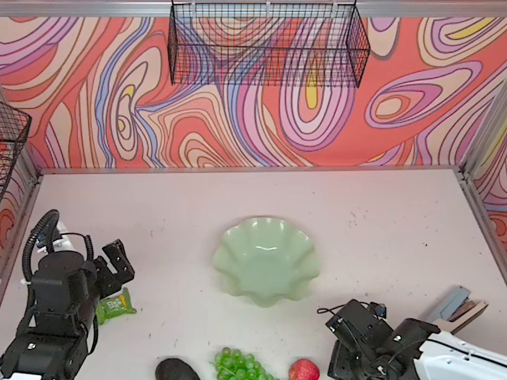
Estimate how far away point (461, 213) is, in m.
1.164
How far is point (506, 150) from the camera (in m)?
1.131
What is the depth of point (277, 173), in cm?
126.9
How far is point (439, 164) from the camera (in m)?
1.294
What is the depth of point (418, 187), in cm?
122.0
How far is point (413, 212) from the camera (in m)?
1.153
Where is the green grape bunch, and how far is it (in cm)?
(239, 371), 82.8 cm
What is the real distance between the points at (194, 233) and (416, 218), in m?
0.555
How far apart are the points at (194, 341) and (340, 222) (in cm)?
45.9
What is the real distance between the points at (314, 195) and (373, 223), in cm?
16.7
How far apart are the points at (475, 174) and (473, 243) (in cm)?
27.4
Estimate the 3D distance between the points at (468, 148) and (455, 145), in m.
0.035
